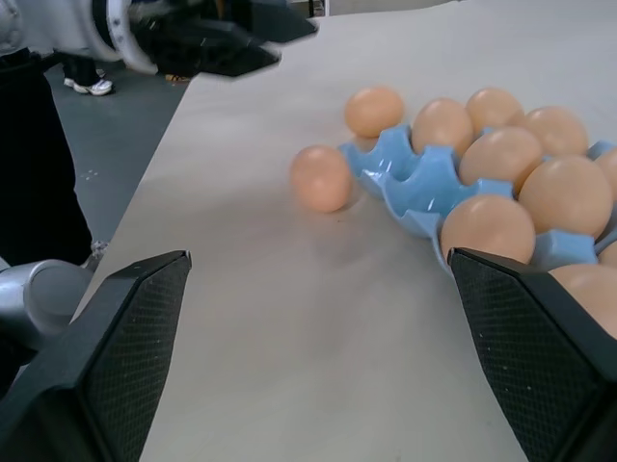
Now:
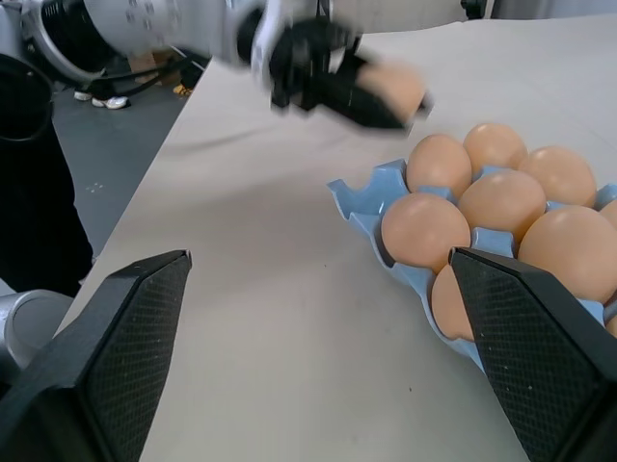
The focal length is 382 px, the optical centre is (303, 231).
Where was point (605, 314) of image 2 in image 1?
[597, 247]
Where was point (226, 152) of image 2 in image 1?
[234, 123]
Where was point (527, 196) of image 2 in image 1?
[526, 149]
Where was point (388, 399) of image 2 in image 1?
[401, 331]
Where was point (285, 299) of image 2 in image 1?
[302, 250]
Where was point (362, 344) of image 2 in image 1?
[376, 286]
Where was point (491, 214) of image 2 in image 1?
[492, 166]
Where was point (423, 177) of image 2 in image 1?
[428, 138]
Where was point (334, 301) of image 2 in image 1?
[347, 251]
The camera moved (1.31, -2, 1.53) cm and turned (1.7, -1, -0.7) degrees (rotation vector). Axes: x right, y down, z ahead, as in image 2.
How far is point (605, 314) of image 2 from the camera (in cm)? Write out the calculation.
In image 1: (597, 247)
Lens distortion: small
Corrected for the turn = (597, 247) rotated by (-1.7, 1, 0.7) degrees = (608, 262)
Parallax in y = 262 - 314 = -52 px
Pixels from centre = 262 - 231 = 31 px
Depth = (focal length * move down - pixels from centre * move ahead) / parallax = (382 * (-2) - 31 * 1.53) / (-52) = (-764 - 47.43) / (-52) = -811.43 / (-52) = 15.6 cm
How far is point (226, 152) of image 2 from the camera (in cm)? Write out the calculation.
In image 1: (234, 123)
Lens distortion: small
Corrected for the turn = (234, 123) rotated by (-1.7, 1, 0.7) degrees = (243, 135)
Parallax in x = 243 - 226 = 17 px
Pixels from centre = 243 - 303 = -60 px
Depth = (focal length * move right - pixels from centre * move ahead) / parallax = (382 * 1.31 - (-60) * 1.53) / 17 = (500.42 - (-91.8)) / 17 = 592.22 / 17 = 34.8 cm
